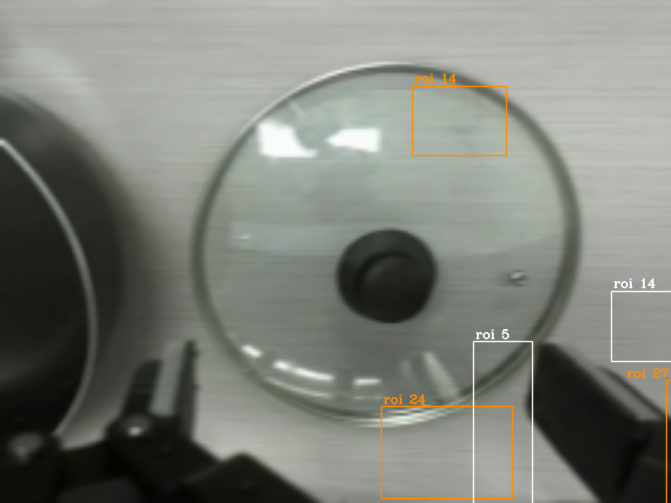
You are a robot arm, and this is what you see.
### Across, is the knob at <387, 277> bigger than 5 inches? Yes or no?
no

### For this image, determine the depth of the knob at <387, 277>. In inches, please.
14.0 inches

